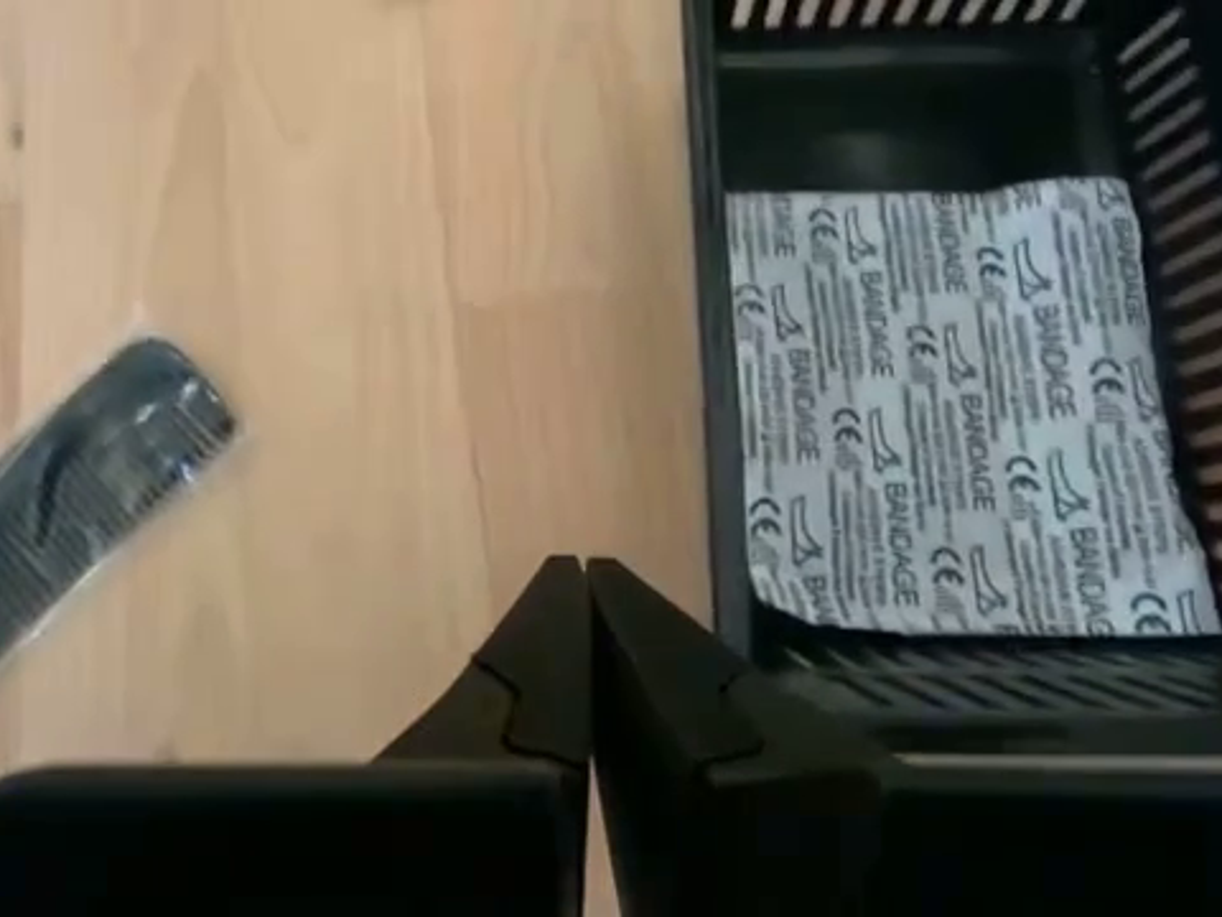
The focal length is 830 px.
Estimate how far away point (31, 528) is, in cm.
16.5
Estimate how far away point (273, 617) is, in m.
0.160
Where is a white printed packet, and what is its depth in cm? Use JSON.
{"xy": [963, 508], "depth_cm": 15.2}
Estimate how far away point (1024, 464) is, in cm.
15.4
